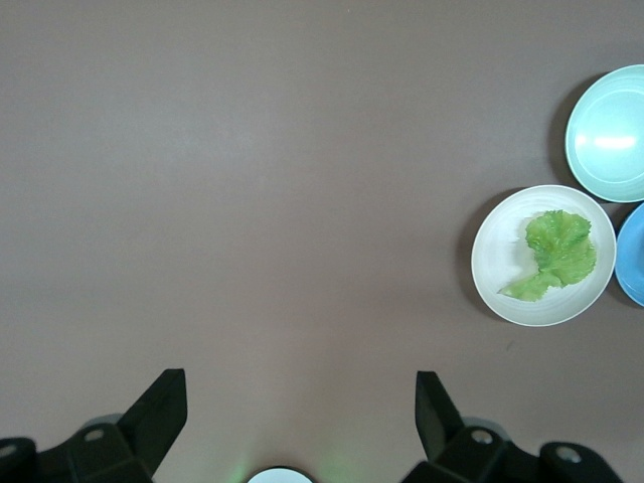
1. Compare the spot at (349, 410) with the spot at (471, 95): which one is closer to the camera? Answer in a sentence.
The spot at (471, 95) is nearer.
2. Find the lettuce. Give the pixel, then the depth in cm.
(555, 253), 61.0 centimeters
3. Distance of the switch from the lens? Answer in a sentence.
I don't see the switch anywhere in the frame.
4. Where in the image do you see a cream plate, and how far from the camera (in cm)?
(498, 257), 62.5 centimeters
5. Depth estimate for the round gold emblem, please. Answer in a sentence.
No round gold emblem in view, so I can't say.
